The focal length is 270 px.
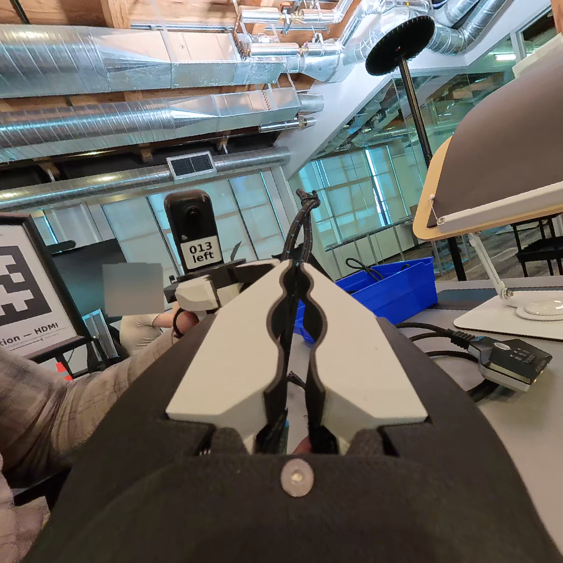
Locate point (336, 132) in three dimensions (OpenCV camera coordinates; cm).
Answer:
(85.0, -220.0, 411.4)

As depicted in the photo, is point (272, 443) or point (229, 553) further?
point (272, 443)

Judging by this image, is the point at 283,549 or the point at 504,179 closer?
the point at 283,549

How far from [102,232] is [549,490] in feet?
18.624

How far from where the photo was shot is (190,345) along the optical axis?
0.274 ft

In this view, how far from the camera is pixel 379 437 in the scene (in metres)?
0.057

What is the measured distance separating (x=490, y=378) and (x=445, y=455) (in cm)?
25.8

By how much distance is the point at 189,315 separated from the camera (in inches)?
8.92

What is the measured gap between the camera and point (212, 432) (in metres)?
0.061

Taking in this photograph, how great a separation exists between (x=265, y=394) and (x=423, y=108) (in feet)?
17.603

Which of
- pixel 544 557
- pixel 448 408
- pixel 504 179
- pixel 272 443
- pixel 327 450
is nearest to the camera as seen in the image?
pixel 544 557

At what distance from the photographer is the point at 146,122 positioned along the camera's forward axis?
120.49 inches

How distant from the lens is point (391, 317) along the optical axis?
539 millimetres

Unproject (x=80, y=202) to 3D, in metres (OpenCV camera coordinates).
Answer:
(-2.959, -1.152, 4.291)

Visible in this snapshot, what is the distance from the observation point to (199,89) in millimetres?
3578

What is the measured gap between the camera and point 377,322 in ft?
0.297

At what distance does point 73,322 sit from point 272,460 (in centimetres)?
76.1

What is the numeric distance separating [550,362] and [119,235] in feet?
18.466

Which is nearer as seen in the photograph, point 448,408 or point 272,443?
point 448,408

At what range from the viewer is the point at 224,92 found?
3712mm

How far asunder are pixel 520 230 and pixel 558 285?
220.59 inches

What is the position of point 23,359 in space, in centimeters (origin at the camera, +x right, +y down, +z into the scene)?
(-30.7, 9.6, 34.2)

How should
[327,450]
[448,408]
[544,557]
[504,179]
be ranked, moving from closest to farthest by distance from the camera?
1. [544,557]
2. [448,408]
3. [327,450]
4. [504,179]
